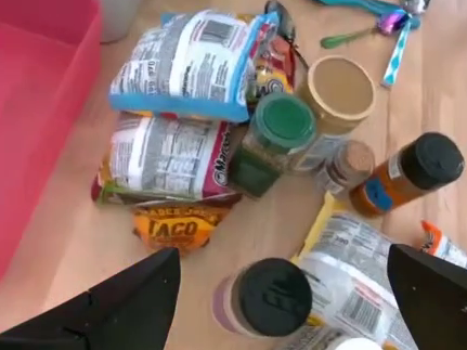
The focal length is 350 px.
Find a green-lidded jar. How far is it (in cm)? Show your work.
Position in the image: (280, 135)
Opposite edges: (246, 133), (292, 155)
Apparent size = √((292 - 246)² + (155 - 133)²) = 51 px
True size ≈ 3.6 cm
Distance = focal length × true size / apparent size = 350 × 3.6 / 51 = 24.7 cm
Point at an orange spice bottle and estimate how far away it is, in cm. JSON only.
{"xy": [424, 168], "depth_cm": 26.6}
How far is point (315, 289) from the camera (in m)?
0.288
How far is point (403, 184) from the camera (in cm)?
29.0
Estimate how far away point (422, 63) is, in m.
0.458
